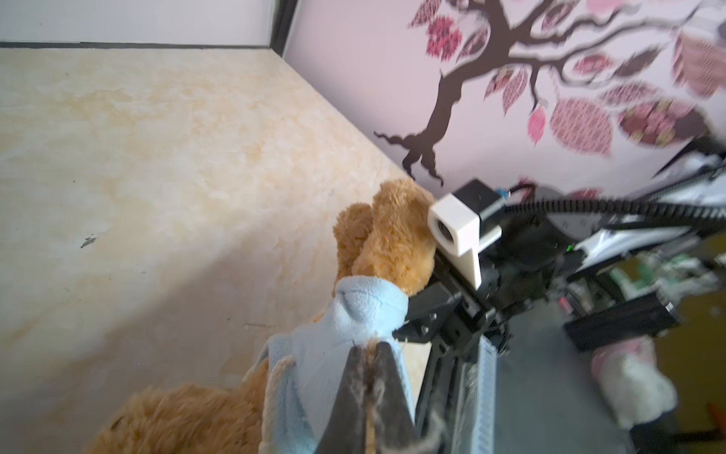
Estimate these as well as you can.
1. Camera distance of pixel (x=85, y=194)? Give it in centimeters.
28.4 centimeters
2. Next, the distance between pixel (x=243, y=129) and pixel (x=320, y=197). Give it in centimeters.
18.6 centimeters
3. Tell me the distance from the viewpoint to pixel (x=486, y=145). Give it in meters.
0.656 meters
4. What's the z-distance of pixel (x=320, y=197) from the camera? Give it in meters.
0.476 meters
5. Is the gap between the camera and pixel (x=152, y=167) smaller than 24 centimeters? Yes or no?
no
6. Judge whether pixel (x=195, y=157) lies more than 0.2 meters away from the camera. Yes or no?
yes
